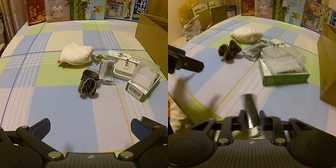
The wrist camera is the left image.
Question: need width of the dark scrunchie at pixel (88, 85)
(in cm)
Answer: 3.6 cm

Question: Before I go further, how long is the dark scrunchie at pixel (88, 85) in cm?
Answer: 6.2 cm

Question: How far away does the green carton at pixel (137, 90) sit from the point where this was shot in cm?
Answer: 28.6 cm

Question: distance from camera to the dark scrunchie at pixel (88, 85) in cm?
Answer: 27.0 cm

